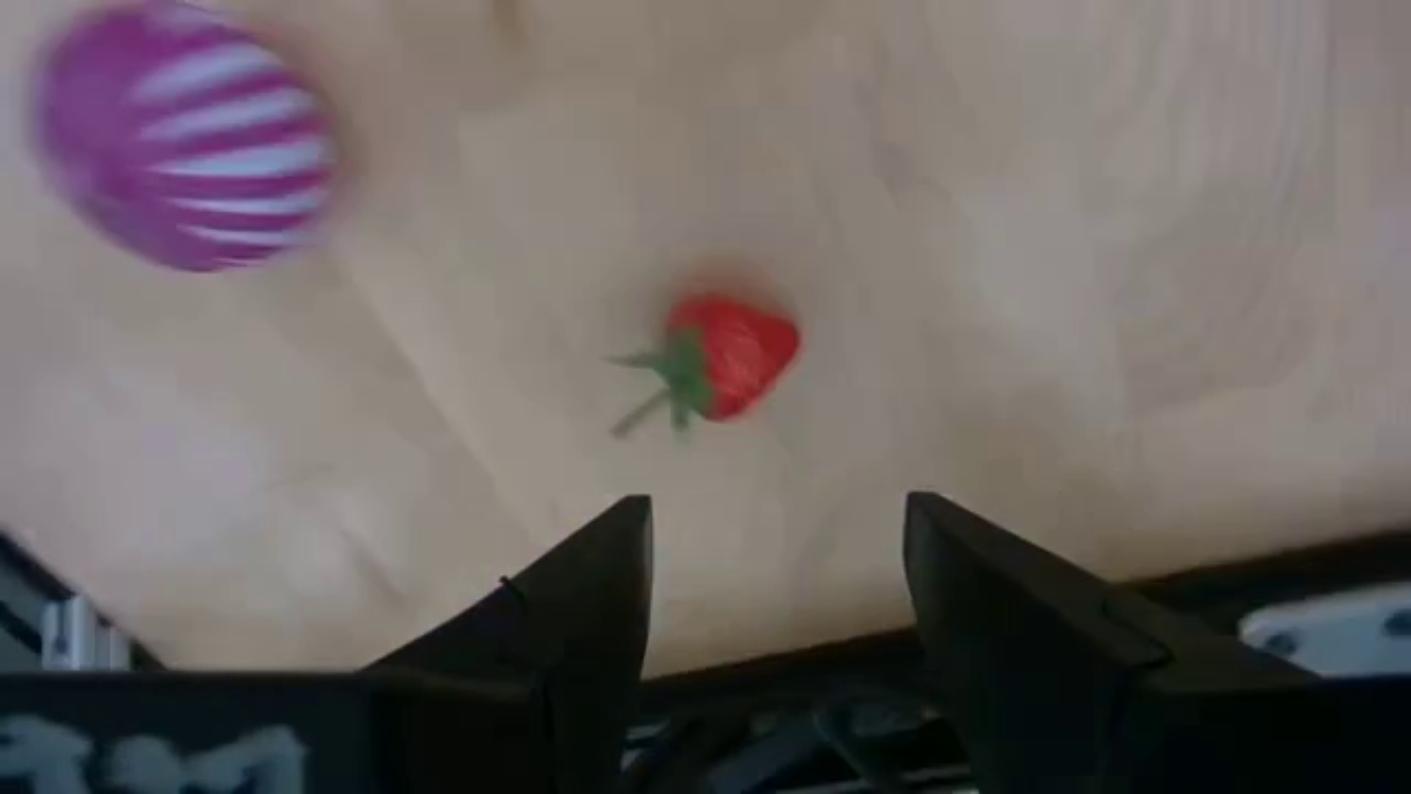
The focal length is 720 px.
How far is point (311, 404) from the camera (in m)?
0.222
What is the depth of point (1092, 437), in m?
0.212
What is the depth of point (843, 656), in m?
0.267
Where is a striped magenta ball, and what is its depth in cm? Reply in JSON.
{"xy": [184, 135], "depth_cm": 14.0}
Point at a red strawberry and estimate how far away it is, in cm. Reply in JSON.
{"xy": [722, 356], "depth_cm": 17.5}
